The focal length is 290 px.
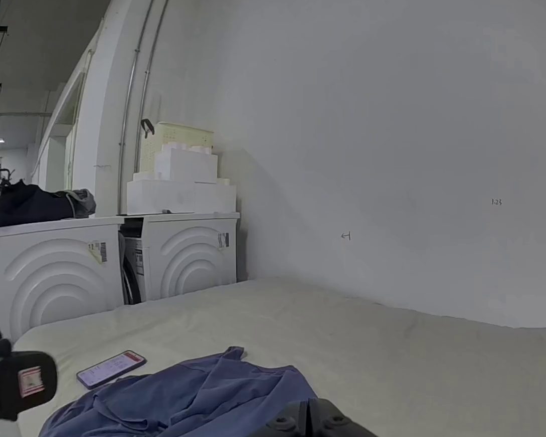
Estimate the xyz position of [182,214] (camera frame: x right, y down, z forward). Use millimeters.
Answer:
(-412, -29, 1276)

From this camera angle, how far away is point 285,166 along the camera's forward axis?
1.510 m

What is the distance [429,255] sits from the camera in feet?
3.362

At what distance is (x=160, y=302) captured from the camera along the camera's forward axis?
3.241 feet

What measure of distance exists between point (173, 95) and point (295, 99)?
1.178 metres

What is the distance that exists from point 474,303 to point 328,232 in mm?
730

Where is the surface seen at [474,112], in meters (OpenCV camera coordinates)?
(0.771, -0.471, 0.917)

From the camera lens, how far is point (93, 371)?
1.638ft

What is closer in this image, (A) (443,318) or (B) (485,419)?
(B) (485,419)

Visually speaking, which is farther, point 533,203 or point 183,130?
point 183,130

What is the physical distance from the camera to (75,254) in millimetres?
891

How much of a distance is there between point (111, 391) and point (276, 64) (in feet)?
5.617

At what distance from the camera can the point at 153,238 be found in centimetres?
115.5

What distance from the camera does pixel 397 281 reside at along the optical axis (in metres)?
1.105

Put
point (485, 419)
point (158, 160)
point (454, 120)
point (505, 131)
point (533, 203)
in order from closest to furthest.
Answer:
1. point (485, 419)
2. point (533, 203)
3. point (505, 131)
4. point (454, 120)
5. point (158, 160)

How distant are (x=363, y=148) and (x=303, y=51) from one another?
713 millimetres

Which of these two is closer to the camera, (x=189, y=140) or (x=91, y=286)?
(x=91, y=286)

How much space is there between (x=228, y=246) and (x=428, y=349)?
1109 millimetres

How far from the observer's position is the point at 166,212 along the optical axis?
1.259 metres

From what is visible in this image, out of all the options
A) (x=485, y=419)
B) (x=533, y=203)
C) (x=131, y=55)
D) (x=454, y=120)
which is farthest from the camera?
(x=131, y=55)

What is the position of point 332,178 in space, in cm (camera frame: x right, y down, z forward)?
(27.3, -19.5, 133.2)

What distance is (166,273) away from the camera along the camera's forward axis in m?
1.199

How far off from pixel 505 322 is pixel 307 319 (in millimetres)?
784
